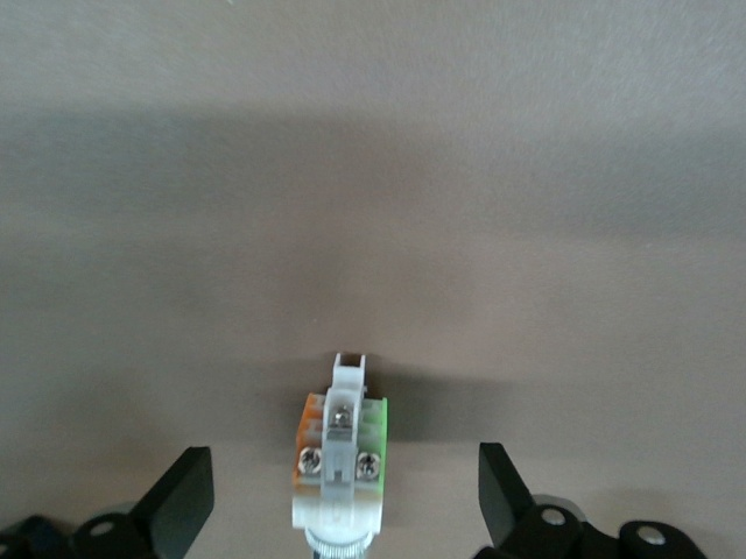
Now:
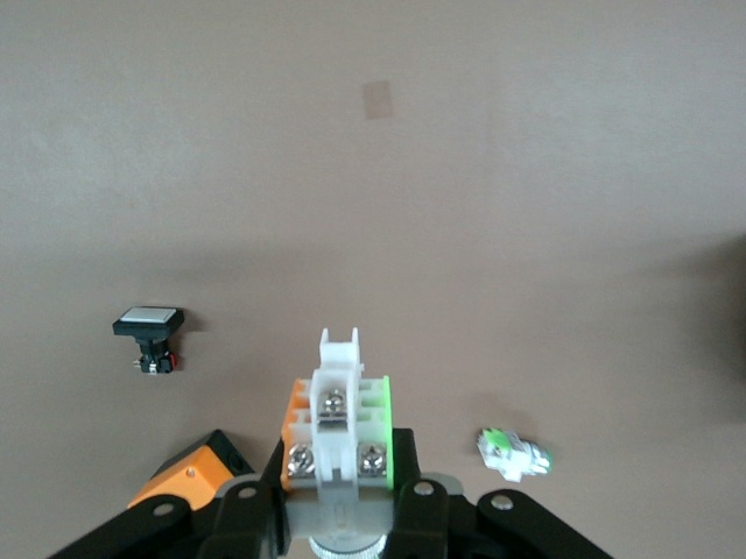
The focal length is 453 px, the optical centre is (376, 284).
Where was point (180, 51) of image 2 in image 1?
out of view
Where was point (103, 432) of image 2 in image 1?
out of view
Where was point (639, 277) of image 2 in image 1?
out of view
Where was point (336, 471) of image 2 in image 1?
moved
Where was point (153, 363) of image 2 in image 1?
out of view
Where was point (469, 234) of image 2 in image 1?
[727, 107]
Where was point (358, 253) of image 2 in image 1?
[389, 138]
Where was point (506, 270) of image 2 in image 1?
out of view
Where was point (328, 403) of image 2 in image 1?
moved
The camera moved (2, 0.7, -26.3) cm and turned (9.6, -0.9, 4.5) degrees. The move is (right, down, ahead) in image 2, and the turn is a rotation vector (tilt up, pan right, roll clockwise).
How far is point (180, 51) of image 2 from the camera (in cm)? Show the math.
Match in image 1: out of view, so can't triangulate
Depth by eye: about 37.0 cm
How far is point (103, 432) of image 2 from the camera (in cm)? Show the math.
Match in image 1: out of view, so can't triangulate
Depth by eye: about 45.2 cm
